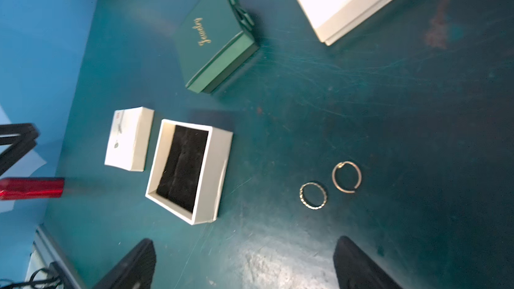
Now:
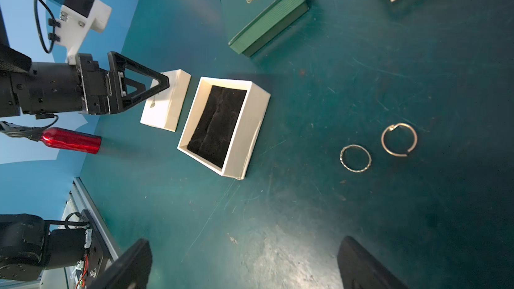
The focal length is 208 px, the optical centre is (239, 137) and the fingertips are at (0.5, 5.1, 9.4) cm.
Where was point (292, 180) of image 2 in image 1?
[261, 218]
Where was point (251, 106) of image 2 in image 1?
[215, 147]
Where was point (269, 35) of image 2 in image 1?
[225, 73]
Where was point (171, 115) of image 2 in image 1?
[137, 155]
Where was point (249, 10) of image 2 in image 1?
[202, 53]
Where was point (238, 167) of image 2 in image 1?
[209, 209]
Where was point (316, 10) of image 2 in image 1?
[265, 49]
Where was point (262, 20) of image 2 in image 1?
[215, 62]
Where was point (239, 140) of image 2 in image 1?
[207, 182]
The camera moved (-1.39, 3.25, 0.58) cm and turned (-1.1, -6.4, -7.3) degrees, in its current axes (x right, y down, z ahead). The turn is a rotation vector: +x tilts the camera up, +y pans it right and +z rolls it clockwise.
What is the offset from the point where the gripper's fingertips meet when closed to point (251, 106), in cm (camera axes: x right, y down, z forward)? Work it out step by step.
Match in image 1: (215, 147)
Lens distortion: small
Corrected for the turn = (215, 147) rotated by (1.1, 6.4, 7.3) degrees = (237, 141)
Parallax in y = 141 - 106 = 35 px
Pixels from centre = 141 - 137 = 4 px
Depth = (focal length * move down - pixels from centre * move ahead) / parallax = (208 * 3.25 - 4 * 0.58) / 35 = (676 - 2.32) / 35 = 673.68 / 35 = 19.2 cm
Right of the camera ≈ 1.2 cm
Down from the camera ≈ -2.7 cm
Offset = (right, down, depth) - fingertips = (1.2, -2.7, 19.2) - (0.5, 5.1, 9.4) = (0.7, -7.8, 9.8) cm
Would closing now pinch that exact spot? no
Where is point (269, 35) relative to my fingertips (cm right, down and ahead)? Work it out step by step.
Match in image 1: (225, 73)
Lens distortion: small, but non-square pixels can throw off triangulation
Estimated depth ≈ 22.5 cm
Right of the camera ≈ 3.3 cm
Down from the camera ≈ -10.3 cm
Offset = (right, down, depth) - fingertips = (3.3, -10.3, 22.5) - (0.5, 5.1, 9.4) = (2.8, -15.4, 13.1) cm
Would closing now pinch that exact spot? no
